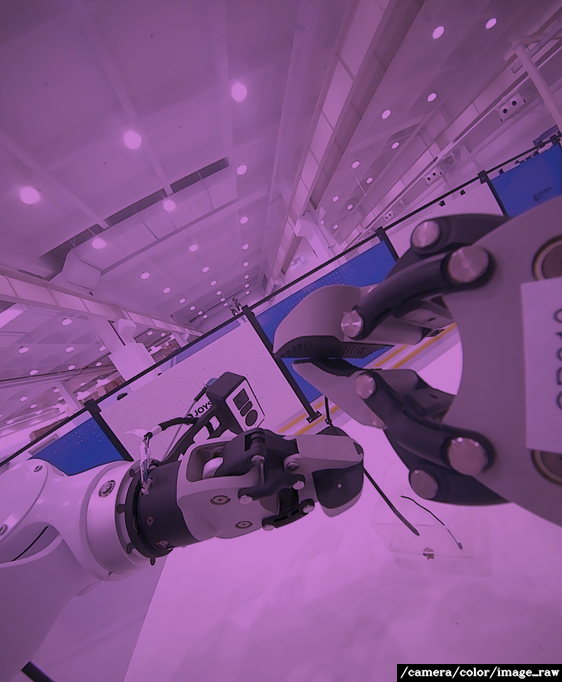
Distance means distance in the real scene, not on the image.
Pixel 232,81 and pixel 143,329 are 4.79 metres apart.
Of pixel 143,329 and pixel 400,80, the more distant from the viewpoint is pixel 143,329.
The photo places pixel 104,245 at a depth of 4.15 metres.
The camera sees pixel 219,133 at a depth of 3.56 metres.
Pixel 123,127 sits 2.77 metres from the camera.
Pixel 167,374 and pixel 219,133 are 3.75 metres apart.
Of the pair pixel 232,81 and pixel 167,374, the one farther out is pixel 232,81.
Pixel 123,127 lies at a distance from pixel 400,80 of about 3.79 metres.
